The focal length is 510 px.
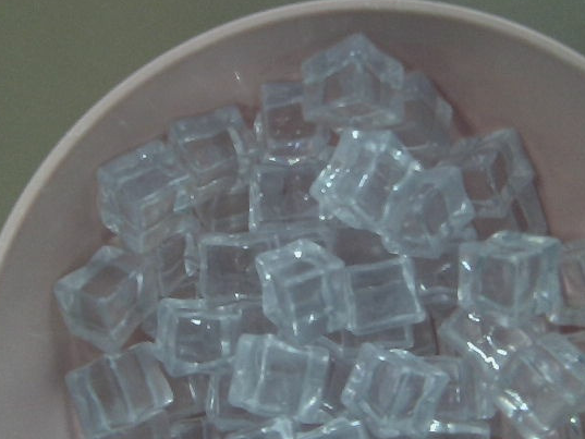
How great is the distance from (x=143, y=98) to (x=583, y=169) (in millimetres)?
129

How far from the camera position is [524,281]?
5.75 inches

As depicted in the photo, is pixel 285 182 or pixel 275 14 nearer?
pixel 275 14

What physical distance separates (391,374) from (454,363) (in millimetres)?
23

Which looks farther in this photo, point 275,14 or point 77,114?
point 77,114

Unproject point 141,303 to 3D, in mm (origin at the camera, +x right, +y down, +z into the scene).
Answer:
(-47, 26, 157)

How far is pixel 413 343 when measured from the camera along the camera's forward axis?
165 millimetres

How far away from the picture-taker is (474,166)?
0.506ft

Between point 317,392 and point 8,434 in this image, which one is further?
point 317,392

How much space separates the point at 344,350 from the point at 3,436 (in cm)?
9.5

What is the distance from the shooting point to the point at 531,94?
14.2 centimetres

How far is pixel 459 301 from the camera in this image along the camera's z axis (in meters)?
0.16

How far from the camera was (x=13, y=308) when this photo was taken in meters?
0.13

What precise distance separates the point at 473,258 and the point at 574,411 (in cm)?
5.0

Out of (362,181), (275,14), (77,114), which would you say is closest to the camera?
(275,14)

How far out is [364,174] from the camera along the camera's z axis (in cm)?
14.7

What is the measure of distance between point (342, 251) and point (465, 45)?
6.7 cm

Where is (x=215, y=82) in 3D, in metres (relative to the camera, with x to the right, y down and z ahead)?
(-0.022, -0.038, 0.140)

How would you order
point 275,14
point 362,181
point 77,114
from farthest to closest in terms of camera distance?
point 77,114, point 362,181, point 275,14

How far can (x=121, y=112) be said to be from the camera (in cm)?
12.8

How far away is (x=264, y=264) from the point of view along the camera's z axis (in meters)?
0.16

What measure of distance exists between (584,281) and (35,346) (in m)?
0.16

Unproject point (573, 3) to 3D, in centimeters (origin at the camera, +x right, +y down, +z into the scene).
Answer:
(12.6, -9.7, 22.6)
